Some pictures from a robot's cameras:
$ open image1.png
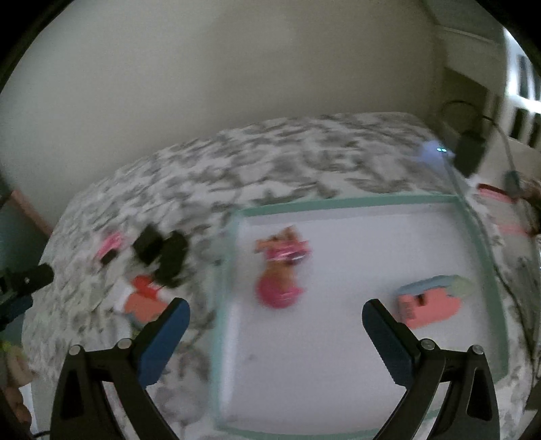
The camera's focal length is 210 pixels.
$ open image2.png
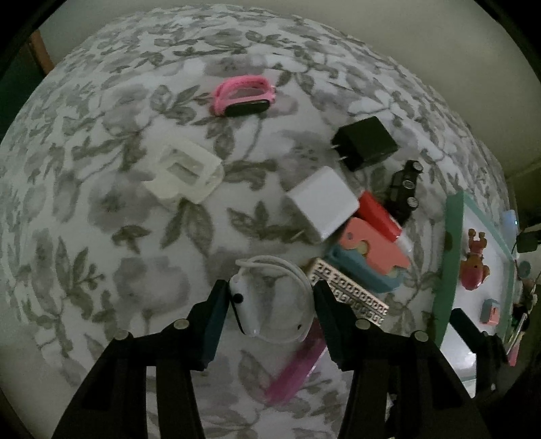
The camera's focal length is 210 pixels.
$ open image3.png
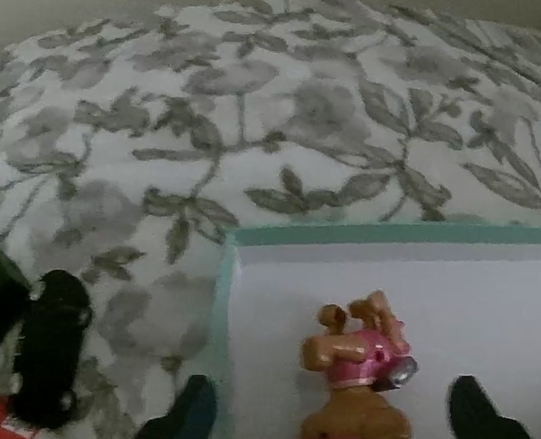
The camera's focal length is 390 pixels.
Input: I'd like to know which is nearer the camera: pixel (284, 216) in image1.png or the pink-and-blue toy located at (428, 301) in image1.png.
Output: pink-and-blue toy located at (428, 301) in image1.png
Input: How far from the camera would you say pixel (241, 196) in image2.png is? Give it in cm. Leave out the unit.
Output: 16.0
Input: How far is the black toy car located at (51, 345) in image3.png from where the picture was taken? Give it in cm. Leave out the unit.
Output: 15.7
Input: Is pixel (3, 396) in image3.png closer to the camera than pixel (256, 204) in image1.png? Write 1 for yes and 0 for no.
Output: 1
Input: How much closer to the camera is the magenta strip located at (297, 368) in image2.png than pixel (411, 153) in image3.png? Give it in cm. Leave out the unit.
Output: 10.6
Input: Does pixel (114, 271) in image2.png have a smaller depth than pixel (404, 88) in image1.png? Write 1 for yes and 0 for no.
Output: 1
